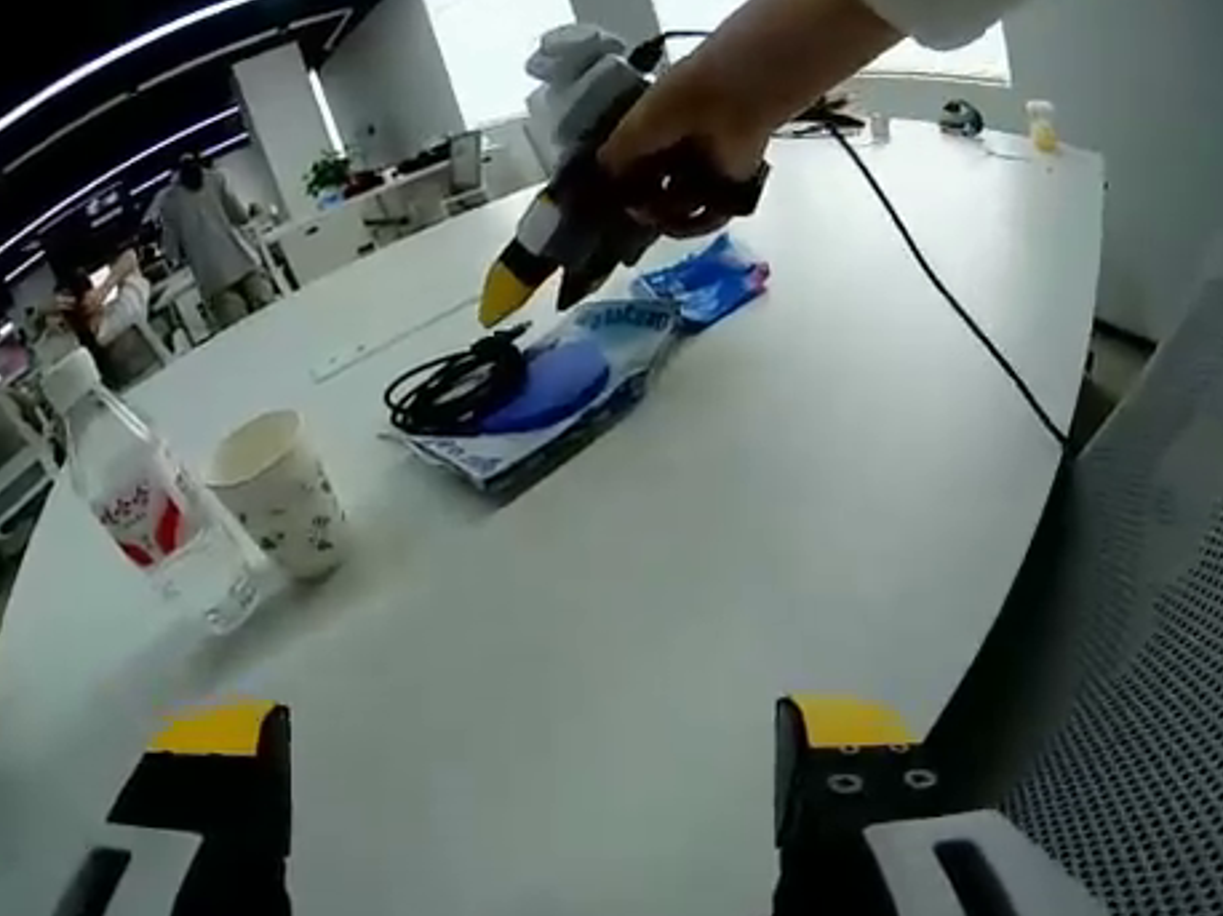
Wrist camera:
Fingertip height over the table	82 millimeters
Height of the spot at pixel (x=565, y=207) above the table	130 millimeters
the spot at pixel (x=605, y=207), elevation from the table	124 millimeters
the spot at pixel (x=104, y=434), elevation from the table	134 millimeters
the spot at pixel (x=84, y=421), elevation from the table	145 millimeters
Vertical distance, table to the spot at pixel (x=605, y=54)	213 millimeters
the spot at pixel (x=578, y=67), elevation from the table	208 millimeters
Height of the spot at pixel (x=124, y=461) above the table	118 millimeters
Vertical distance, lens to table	191 millimeters
